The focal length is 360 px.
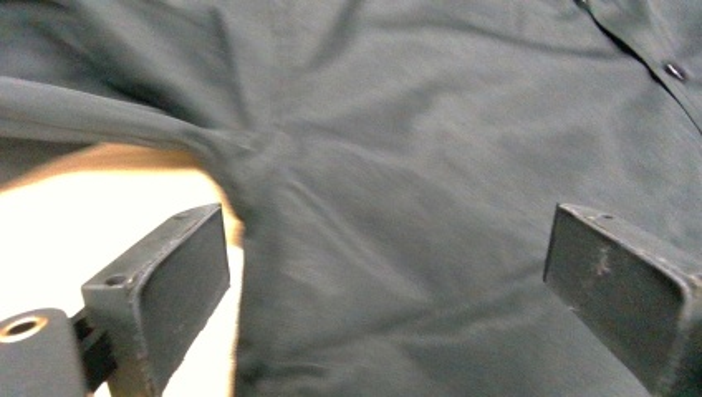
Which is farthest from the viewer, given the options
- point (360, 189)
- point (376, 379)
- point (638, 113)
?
point (638, 113)

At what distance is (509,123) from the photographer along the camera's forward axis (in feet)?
0.497

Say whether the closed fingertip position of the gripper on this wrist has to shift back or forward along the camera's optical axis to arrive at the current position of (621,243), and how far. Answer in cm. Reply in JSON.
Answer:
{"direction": "back", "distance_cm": 4.5}

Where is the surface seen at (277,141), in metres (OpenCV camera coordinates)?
(-0.029, -0.022, 0.142)

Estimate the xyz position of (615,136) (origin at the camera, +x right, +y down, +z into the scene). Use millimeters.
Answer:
(115, -27, 154)

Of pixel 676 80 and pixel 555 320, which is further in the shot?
pixel 676 80

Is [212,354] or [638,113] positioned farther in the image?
[638,113]

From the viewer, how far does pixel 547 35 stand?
7.46 inches

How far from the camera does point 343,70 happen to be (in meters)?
0.158

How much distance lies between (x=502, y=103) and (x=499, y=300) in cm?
8.6

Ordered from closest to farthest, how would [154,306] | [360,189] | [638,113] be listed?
[154,306] → [360,189] → [638,113]

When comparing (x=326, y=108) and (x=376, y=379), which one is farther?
(x=326, y=108)

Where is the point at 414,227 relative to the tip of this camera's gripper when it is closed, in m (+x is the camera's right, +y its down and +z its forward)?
(0.013, 0.004, 0.020)

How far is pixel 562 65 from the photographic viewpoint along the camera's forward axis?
0.567ft

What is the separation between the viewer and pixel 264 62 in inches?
6.42

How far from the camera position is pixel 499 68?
167 millimetres

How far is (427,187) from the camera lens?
0.137 meters

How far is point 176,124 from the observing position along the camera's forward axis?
12.9 centimetres

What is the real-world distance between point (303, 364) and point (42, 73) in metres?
0.151

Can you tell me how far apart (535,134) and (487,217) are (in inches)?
1.85

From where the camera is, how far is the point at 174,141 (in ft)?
0.418

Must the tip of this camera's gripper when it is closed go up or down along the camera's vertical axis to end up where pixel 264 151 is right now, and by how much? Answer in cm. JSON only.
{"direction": "up", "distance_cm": 2.5}

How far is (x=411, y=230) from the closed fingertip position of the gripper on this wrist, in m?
0.024

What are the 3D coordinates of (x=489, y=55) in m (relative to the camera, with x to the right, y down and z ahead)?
(0.067, -0.068, 0.171)

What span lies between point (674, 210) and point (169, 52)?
0.208m

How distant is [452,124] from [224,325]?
0.115 m

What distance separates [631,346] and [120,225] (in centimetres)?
15.4
